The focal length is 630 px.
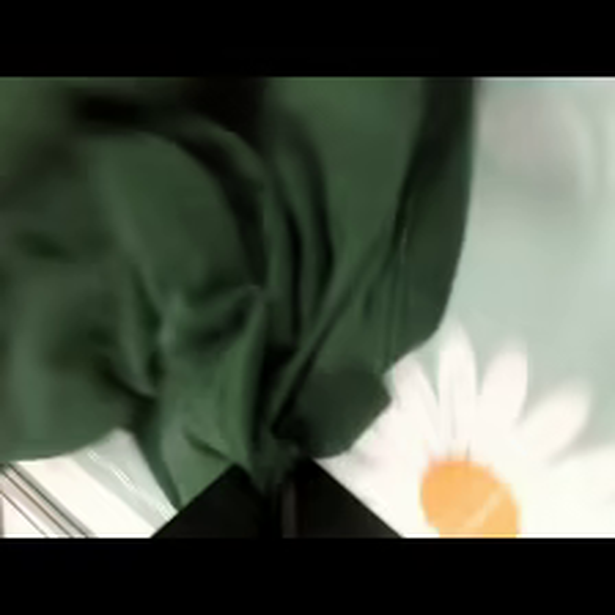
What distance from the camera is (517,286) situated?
7.72 inches

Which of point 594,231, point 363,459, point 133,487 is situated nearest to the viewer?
point 594,231

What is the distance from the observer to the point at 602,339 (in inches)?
7.25

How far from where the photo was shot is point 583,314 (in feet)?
0.609

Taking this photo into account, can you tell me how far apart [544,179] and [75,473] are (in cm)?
38.0

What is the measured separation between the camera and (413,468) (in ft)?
0.801

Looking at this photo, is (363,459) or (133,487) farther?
(133,487)

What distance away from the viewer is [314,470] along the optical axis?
0.173 m

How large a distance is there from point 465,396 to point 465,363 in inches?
0.49

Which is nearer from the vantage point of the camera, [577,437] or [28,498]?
[577,437]

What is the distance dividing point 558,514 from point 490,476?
0.96 inches

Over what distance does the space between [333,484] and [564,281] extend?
0.093m

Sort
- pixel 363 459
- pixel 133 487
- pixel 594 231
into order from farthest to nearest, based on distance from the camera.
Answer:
pixel 133 487 > pixel 363 459 > pixel 594 231

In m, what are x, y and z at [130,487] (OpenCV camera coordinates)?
(-0.089, 0.095, 0.409)

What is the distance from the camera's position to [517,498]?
0.219 m

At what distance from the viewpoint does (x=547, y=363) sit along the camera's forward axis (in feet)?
0.647

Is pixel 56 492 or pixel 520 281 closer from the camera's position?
pixel 520 281

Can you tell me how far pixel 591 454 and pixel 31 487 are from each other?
17.47 inches

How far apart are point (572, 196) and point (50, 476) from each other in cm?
42.6

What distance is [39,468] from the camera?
0.496 m

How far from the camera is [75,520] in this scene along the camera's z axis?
18.92 inches

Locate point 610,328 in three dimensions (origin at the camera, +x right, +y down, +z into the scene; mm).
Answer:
(99, -4, 182)

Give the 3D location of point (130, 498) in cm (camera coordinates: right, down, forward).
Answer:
(-9.0, 10.3, 41.3)
